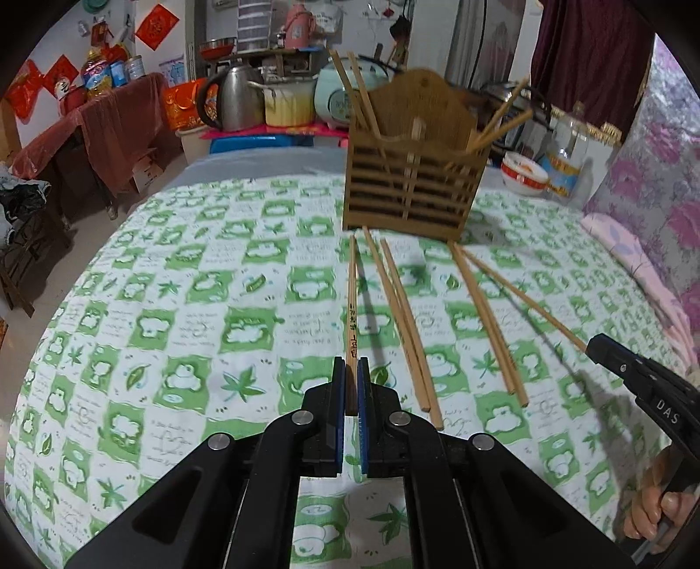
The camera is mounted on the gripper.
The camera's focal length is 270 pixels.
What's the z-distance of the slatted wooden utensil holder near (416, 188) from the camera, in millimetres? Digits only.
263
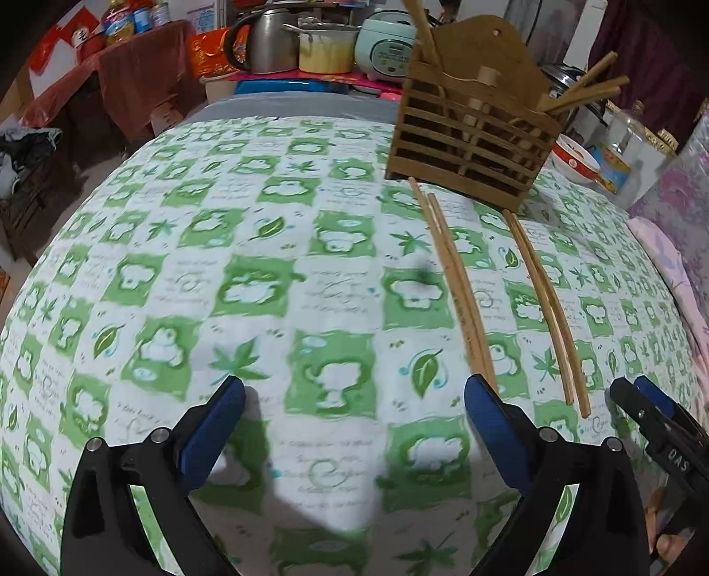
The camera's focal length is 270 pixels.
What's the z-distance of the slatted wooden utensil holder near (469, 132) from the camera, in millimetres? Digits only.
185
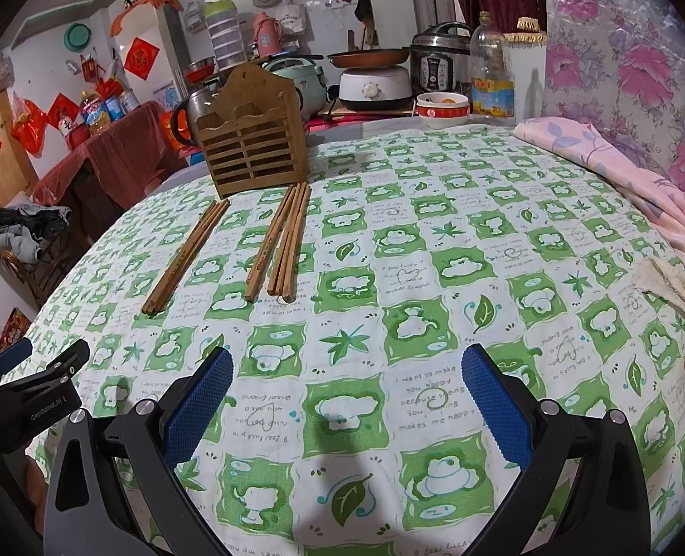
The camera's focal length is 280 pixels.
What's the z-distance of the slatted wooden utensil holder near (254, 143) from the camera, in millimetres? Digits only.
334
